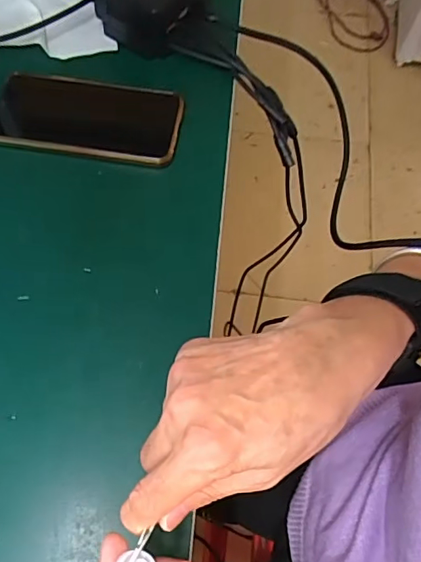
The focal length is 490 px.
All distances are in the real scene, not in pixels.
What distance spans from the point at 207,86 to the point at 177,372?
33.2 cm

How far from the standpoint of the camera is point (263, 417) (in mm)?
218

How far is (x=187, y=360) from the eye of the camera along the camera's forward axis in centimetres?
24.3

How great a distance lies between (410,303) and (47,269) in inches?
10.39

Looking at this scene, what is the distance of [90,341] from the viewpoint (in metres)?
0.362

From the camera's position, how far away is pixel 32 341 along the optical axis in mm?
356

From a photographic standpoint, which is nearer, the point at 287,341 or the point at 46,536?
the point at 287,341

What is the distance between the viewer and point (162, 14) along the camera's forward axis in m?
0.481

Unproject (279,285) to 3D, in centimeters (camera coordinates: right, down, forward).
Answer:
(16.5, 2.6, 128.3)

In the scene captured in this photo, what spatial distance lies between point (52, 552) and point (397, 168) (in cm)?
149.6

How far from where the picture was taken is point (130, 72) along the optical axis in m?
0.495

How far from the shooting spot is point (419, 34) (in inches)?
65.33

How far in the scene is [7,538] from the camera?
0.951 ft

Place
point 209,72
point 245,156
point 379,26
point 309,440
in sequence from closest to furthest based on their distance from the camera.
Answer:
point 309,440 < point 209,72 < point 245,156 < point 379,26

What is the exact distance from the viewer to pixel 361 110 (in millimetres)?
1682

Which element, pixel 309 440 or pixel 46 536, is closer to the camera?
pixel 309 440

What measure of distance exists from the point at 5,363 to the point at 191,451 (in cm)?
20.0

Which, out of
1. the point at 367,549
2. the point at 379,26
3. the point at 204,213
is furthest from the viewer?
the point at 379,26

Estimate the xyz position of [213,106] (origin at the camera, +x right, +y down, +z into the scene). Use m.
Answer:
(-0.002, -0.151, 0.475)

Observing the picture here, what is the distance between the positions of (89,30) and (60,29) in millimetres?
28

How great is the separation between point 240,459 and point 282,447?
2.0 centimetres

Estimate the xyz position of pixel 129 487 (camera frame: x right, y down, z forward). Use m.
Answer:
(-0.056, 0.143, 0.314)

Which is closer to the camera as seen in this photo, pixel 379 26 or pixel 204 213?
pixel 204 213
